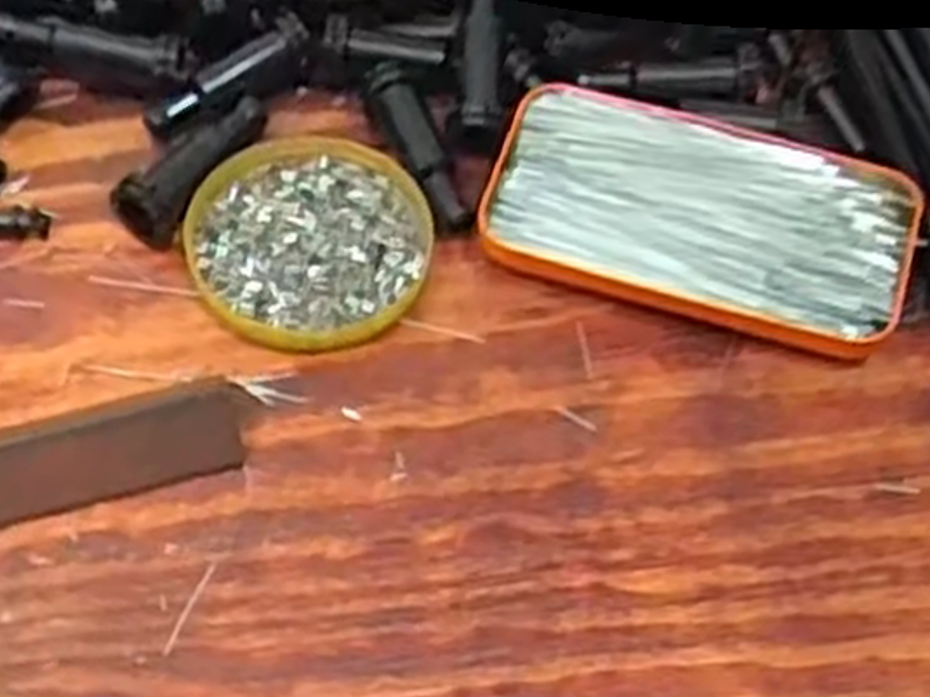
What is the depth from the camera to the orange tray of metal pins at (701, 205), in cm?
47.2
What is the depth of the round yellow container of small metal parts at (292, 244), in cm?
47.3
